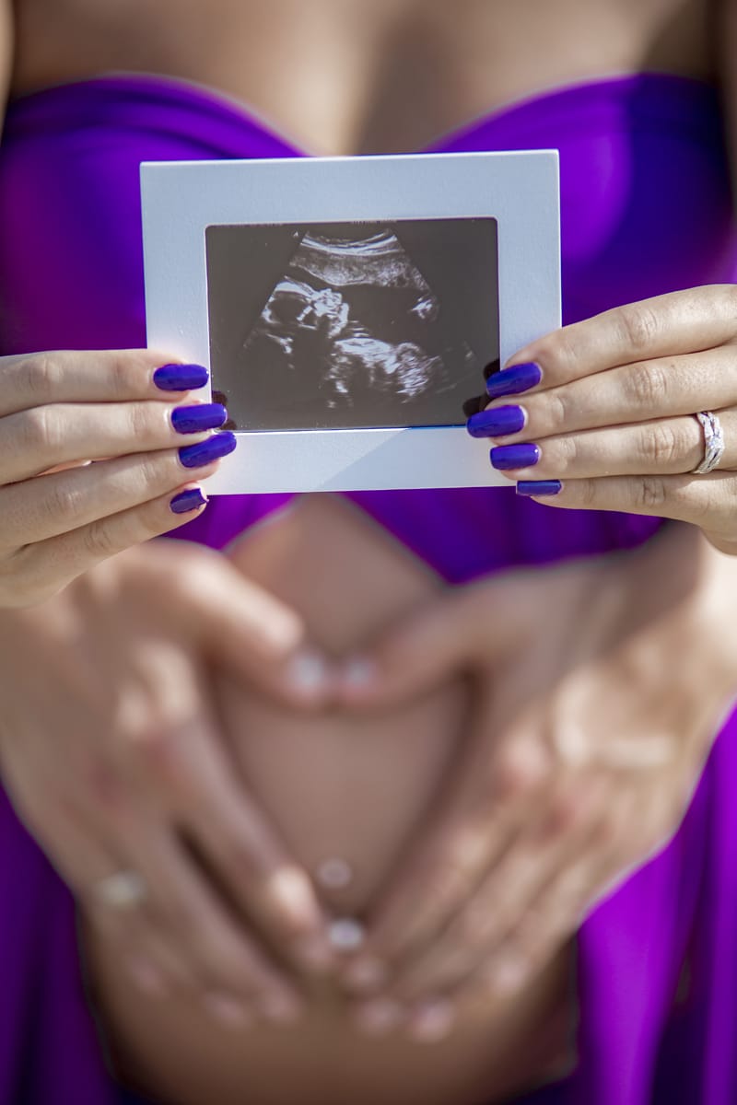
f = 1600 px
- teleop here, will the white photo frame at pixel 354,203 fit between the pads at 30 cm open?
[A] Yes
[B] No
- A
